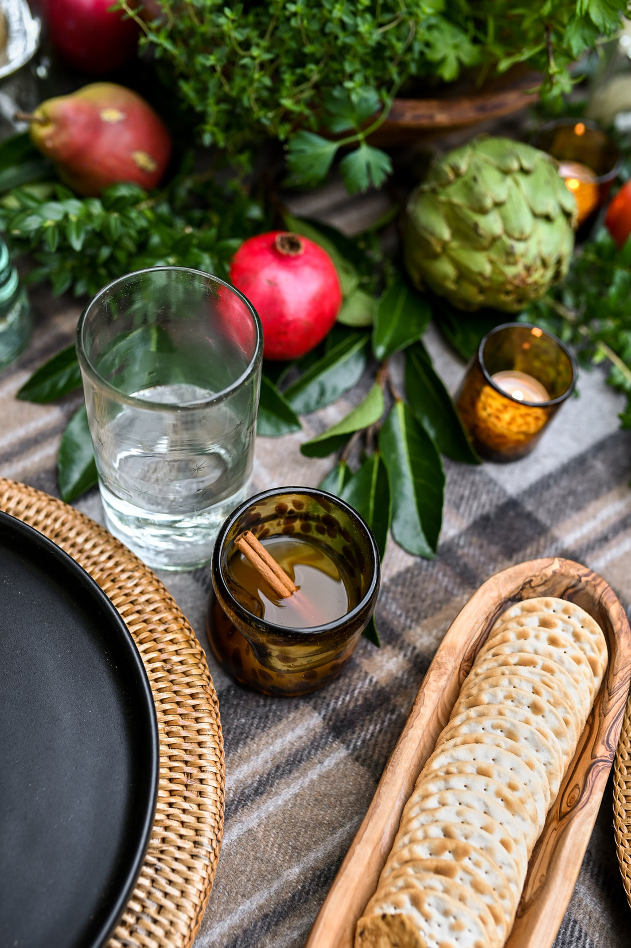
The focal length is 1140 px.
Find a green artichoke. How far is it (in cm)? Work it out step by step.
Pixel: (491, 226)
Endpoints: (419, 286), (555, 165)
Size in pixels = √((555 − 419)² + (286 − 165)²) = 182 px
Real size ≈ 10.9 cm
Depth = focal length × real size ÷ size in pixels = 1140 × 10.9 ÷ 182 = 68.3 cm
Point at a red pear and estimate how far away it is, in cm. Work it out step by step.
Pixel: (101, 138)
Endpoints: (31, 120), (170, 155)
Size in pixels = √((170 − 31)² + (155 − 120)²) = 143 px
Real size ≈ 9.0 cm
Depth = focal length × real size ÷ size in pixels = 1140 × 9.0 ÷ 143 = 71.7 cm
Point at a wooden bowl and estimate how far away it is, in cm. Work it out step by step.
Pixel: (459, 107)
Endpoints: (372, 136), (540, 82)
Size in pixels = √((540 − 372)² + (136 − 82)²) = 176 px
Real size ≈ 11.1 cm
Depth = focal length × real size ÷ size in pixels = 1140 × 11.1 ÷ 176 = 71.9 cm
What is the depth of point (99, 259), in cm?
68.0
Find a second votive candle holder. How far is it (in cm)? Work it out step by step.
Pixel: (514, 389)
Endpoints: (482, 457), (542, 329)
Size in pixels = √((542 − 482)² + (457 − 329)²) = 141 px
Real size ≈ 8.4 cm
Depth = focal length × real size ÷ size in pixels = 1140 × 8.4 ÷ 141 = 67.9 cm
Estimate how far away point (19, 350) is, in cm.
68.7
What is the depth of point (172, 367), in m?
0.616
